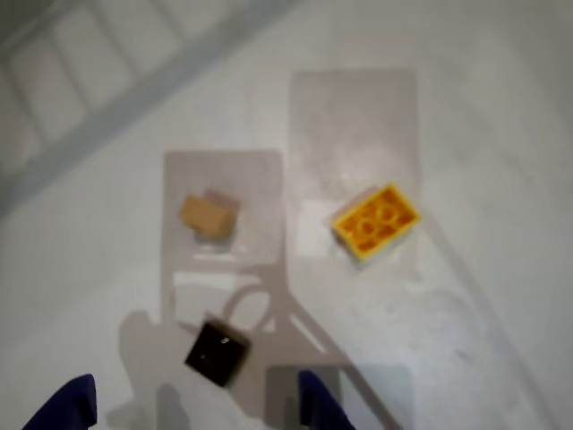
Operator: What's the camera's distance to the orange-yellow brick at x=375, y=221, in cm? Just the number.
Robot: 10.4
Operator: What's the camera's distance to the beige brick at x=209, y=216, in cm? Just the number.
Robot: 10.5
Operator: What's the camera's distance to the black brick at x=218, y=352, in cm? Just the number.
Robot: 10.4
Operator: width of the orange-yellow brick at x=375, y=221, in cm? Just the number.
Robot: 1.6
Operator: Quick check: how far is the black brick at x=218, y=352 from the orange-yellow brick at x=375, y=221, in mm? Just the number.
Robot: 68
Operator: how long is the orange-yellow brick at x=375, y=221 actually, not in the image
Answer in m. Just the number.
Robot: 0.024
